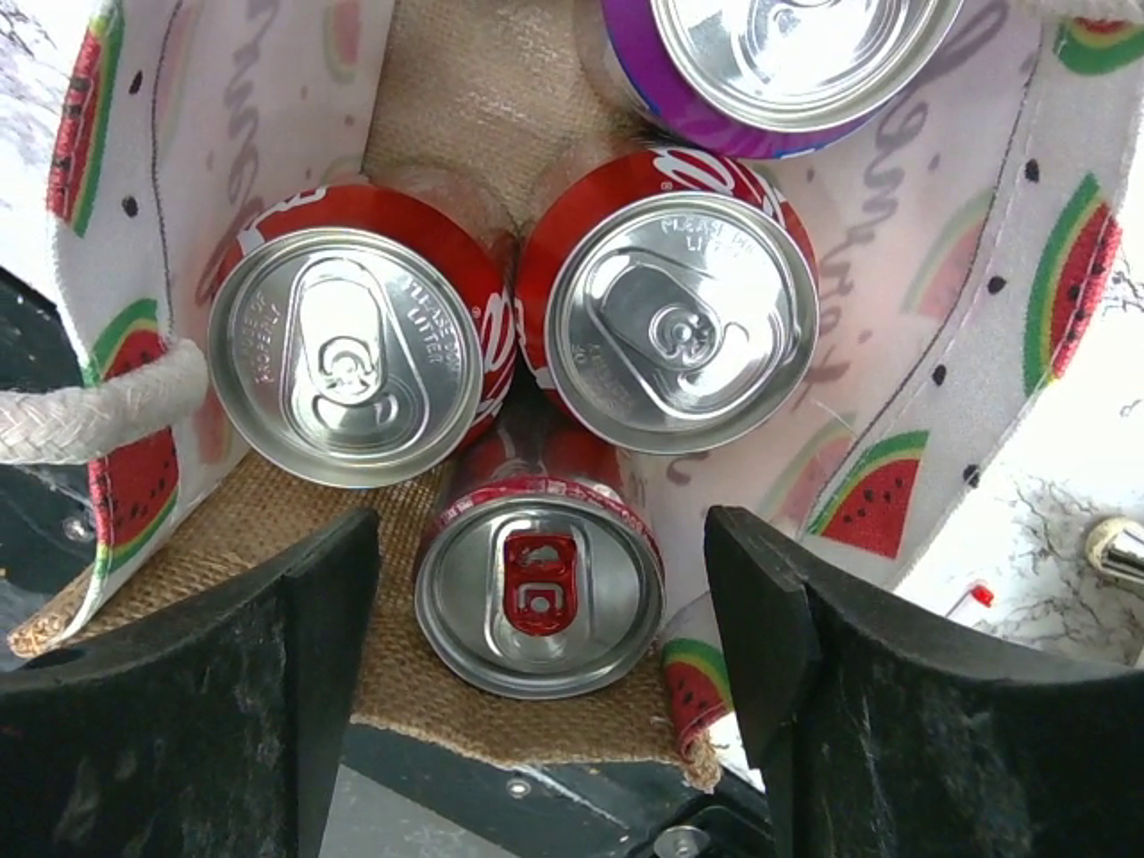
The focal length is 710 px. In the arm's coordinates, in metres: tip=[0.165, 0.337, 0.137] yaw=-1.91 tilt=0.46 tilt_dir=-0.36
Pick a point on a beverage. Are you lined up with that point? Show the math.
Beverage: at (542, 572)
Going straight down, the gripper lands at: (543, 518)
Error right in the picture ~ 0.000 m
Error up in the picture ~ -0.005 m
Picture right, in the arm's axes = (cos(yaw), sin(yaw)) = (cos(-1.91), sin(-1.91)) = (-0.333, -0.943)
Picture up, in the arm's axes = (-sin(yaw), cos(yaw)) = (0.943, -0.333)
Move = error right * picture right + error up * picture up = 0.000 * (-0.333, -0.943) + (-0.005) * (0.943, -0.333) = (-0.005, 0.002) m
Goal = tip + move = (0.165, 0.337) + (-0.005, 0.002) = (0.160, 0.339) m
Distance to move = sqrt((-0.005)**2 + 0.002**2) = 0.005 m
Lined up (within 0.02 m)? 0.005 < 0.02, so yes
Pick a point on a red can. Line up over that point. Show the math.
Red can: at (669, 295)
Going straight down, the gripper lands at: (543, 518)
Error right in the picture ~ 0.025 m
Error up in the picture ~ 0.046 m
Picture right, in the arm's axes = (cos(yaw), sin(yaw)) = (cos(-1.91), sin(-1.91)) = (-0.333, -0.943)
Picture up, in the arm's axes = (-sin(yaw), cos(yaw)) = (0.943, -0.333)
Move = error right * picture right + error up * picture up = 0.025 * (-0.333, -0.943) + 0.046 * (0.943, -0.333) = (0.035, -0.039) m
Goal = tip + move = (0.165, 0.337) + (0.035, -0.039) = (0.200, 0.298) m
Distance to move = sqrt(0.035**2 + (-0.039)**2) = 0.052 m
Already lined up (within 0.02 m)? 0.052 >= 0.02, so no
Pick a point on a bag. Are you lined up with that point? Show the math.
Bag: at (958, 218)
Going straight down, the gripper lands at: (543, 518)
Error right in the picture ~ 0.078 m
Error up in the picture ~ 0.061 m
Picture right, in the arm's axes = (cos(yaw), sin(yaw)) = (cos(-1.91), sin(-1.91)) = (-0.333, -0.943)
Picture up, in the arm's axes = (-sin(yaw), cos(yaw)) = (0.943, -0.333)
Move = error right * picture right + error up * picture up = 0.078 * (-0.333, -0.943) + 0.061 * (0.943, -0.333) = (0.032, -0.094) m
Goal = tip + move = (0.165, 0.337) + (0.032, -0.094) = (0.197, 0.243) m
Distance to move = sqrt(0.032**2 + (-0.094)**2) = 0.099 m
Lined up (within 0.02 m)? 0.099 >= 0.02, so no
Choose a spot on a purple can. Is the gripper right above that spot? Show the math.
Purple can: at (748, 79)
Going straight down, the gripper lands at: (543, 518)
Error right in the picture ~ 0.036 m
Error up in the picture ~ 0.084 m
Picture right, in the arm's axes = (cos(yaw), sin(yaw)) = (cos(-1.91), sin(-1.91)) = (-0.333, -0.943)
Picture up, in the arm's axes = (-sin(yaw), cos(yaw)) = (0.943, -0.333)
Move = error right * picture right + error up * picture up = 0.036 * (-0.333, -0.943) + 0.084 * (0.943, -0.333) = (0.067, -0.062) m
Goal = tip + move = (0.165, 0.337) + (0.067, -0.062) = (0.232, 0.275) m
Distance to move = sqrt(0.067**2 + (-0.062)**2) = 0.091 m
Lined up (within 0.02 m)? 0.091 >= 0.02, so no
